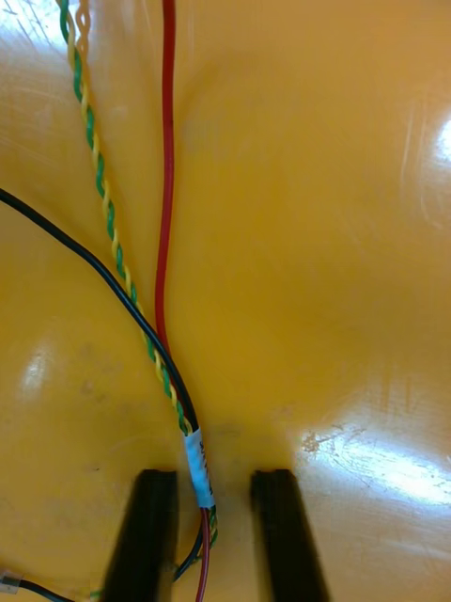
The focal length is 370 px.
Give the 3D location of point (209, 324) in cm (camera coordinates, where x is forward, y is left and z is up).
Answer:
(8.5, 0.2, -0.5)

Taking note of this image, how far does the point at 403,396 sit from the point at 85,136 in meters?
0.091

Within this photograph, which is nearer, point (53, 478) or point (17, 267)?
point (17, 267)

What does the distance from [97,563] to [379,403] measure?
10.0cm

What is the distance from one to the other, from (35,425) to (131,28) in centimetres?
9.3

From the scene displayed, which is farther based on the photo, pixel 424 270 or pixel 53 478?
pixel 53 478

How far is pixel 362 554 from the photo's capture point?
10.9cm

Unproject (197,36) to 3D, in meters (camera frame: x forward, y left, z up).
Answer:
(0.065, 0.004, 0.047)

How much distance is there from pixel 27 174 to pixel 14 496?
0.298 ft

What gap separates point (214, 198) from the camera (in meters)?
0.075

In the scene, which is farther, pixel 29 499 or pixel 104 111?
pixel 29 499

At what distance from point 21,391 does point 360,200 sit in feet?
0.301

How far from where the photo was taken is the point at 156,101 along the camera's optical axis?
0.069m

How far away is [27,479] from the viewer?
0.104 meters

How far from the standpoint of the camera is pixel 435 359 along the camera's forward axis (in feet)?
0.280

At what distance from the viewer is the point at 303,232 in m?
0.077

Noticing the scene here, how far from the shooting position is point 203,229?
77mm

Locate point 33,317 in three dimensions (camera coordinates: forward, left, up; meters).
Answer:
(0.086, 0.043, -0.004)

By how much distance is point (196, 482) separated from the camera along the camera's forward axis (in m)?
0.096

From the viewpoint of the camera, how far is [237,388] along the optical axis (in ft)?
0.297

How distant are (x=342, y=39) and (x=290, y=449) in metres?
0.090
